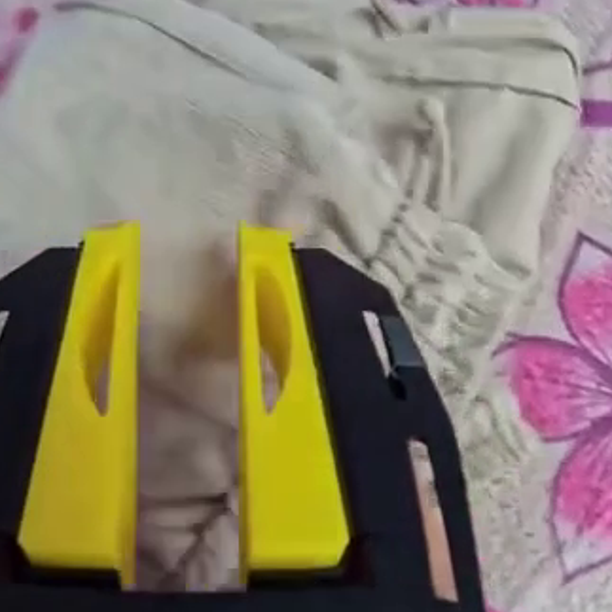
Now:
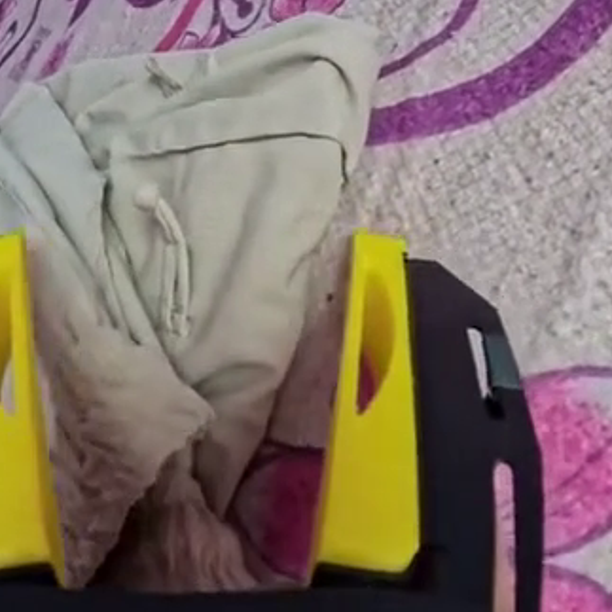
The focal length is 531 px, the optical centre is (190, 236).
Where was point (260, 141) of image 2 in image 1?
[531, 95]
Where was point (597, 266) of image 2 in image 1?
out of view
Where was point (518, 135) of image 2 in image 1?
out of view
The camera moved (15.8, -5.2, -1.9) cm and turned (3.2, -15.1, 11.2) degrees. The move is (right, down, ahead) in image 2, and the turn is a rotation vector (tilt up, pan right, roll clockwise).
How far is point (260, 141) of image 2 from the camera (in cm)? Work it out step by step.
Same point in image 1: (531, 95)
Lens distortion: too large to triangulate
Depth by eye ≈ 18.3 cm
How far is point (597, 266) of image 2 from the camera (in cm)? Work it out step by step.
Same point in image 1: out of view, so can't triangulate
Depth by eye ≈ 11.8 cm
